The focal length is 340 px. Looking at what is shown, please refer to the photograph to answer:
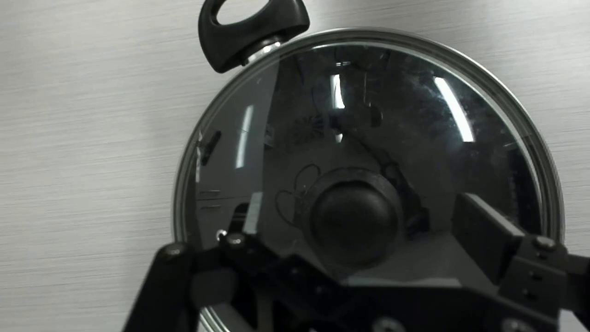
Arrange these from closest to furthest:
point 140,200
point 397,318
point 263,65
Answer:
point 397,318
point 263,65
point 140,200

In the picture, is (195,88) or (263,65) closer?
(263,65)

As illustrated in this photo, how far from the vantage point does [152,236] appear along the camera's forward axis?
351 mm

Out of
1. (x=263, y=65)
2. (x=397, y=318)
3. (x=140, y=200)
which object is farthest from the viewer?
(x=140, y=200)

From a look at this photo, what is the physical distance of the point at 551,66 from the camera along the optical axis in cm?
31.4

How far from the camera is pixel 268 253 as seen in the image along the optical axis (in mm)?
108

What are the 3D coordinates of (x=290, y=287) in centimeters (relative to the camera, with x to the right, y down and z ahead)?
(-0.2, 3.1, 8.7)

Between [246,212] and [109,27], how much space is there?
34.6cm

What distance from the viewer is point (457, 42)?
32.6 cm

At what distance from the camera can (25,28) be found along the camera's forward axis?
15.29 inches

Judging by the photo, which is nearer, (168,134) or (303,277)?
(303,277)

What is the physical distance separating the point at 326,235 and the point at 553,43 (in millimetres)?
304

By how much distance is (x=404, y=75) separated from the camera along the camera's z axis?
0.22m

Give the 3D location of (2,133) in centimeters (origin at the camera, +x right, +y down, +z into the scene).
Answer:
(-33.2, -3.9, 38.3)

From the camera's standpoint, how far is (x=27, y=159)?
37.6cm

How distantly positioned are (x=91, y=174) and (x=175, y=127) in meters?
0.11

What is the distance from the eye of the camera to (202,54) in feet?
1.17

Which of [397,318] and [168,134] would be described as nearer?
[397,318]

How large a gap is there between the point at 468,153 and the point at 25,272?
0.45 metres

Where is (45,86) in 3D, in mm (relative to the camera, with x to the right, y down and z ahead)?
(-281, -91, 379)

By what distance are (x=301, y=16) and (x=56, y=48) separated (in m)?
0.31

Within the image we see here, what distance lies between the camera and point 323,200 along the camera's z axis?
0.18 meters

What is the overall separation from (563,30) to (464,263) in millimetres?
256
